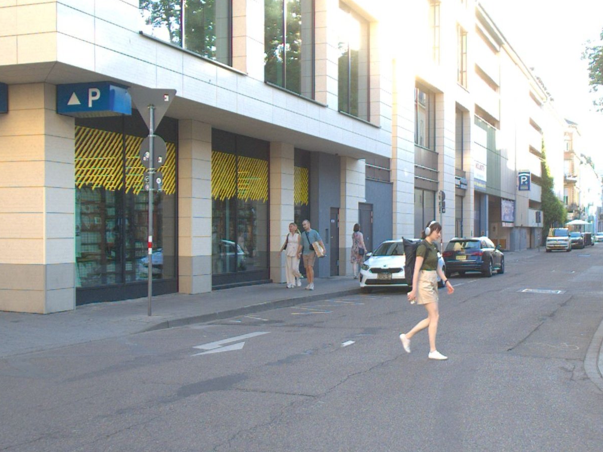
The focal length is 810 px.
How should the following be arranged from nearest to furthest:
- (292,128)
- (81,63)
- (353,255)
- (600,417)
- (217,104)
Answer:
(600,417), (81,63), (217,104), (292,128), (353,255)

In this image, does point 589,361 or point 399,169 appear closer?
point 589,361

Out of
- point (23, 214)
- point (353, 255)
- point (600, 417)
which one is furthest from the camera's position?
point (353, 255)

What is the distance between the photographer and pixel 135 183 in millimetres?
17286

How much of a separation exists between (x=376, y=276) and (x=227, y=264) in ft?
20.3

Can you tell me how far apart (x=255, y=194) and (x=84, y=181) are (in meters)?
7.25

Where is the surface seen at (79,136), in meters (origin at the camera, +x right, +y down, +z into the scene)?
(-4.05, -1.56, 15.28)

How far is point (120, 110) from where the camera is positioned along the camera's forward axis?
1424 cm

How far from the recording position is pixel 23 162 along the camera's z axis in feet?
47.5

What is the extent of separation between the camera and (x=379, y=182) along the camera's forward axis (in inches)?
1242

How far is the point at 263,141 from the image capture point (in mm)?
21978

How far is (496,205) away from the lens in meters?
63.7

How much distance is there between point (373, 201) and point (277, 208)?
317 inches

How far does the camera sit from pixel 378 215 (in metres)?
31.1

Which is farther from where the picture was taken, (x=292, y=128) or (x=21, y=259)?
(x=292, y=128)

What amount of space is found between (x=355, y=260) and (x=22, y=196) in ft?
45.7

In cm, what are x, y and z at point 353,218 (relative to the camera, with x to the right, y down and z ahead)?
(180, -26, 2797)

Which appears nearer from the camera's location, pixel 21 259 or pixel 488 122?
pixel 21 259

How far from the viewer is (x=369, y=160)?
28.1 m

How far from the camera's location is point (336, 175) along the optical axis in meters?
27.1

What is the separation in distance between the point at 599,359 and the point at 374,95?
1747 cm

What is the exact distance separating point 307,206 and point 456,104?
1998 centimetres

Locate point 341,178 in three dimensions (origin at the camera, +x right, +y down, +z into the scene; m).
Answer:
(1.37, -1.53, 27.54)
